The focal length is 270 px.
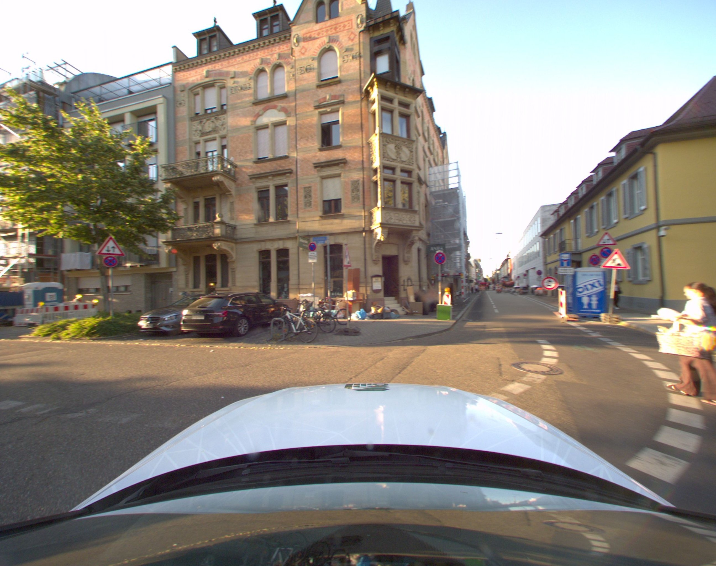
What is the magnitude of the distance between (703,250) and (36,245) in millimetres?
38948

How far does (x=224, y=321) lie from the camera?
852cm

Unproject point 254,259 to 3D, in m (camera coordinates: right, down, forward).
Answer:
(-6.48, -1.28, 16.01)

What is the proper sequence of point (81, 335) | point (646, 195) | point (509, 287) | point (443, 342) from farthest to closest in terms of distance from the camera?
point (509, 287) > point (646, 195) > point (81, 335) > point (443, 342)

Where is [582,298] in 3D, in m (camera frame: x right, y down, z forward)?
(9.92, 0.76, 12.14)

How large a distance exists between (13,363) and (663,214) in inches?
909

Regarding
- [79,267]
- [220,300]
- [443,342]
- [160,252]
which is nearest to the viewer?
[443,342]

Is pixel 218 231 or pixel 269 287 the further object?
pixel 269 287

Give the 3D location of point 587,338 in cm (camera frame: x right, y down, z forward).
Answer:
(635, 159, 757)

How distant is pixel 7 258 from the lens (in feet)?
62.5

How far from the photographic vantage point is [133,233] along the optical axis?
10.8 meters

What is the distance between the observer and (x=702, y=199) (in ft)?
38.3

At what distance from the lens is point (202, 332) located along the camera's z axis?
846 centimetres

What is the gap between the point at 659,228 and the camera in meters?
12.3

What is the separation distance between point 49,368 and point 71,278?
822 inches

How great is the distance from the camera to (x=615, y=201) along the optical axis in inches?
635

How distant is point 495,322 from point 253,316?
9.66 m

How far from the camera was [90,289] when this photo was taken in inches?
780

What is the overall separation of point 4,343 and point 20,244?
15.5m

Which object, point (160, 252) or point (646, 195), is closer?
point (646, 195)

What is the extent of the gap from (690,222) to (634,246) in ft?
9.51

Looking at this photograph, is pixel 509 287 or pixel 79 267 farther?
pixel 509 287

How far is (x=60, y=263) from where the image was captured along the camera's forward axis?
65.0ft
